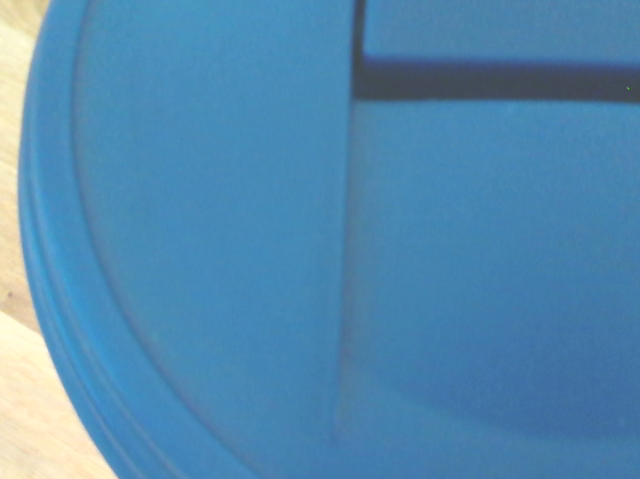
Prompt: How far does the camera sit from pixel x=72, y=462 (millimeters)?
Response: 286 millimeters

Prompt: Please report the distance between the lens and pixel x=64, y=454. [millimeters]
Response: 287 millimeters

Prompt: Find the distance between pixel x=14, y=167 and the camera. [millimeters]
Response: 316 millimeters

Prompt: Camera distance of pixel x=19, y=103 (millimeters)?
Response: 322 millimeters

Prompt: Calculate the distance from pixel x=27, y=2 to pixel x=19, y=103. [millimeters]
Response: 45 millimeters

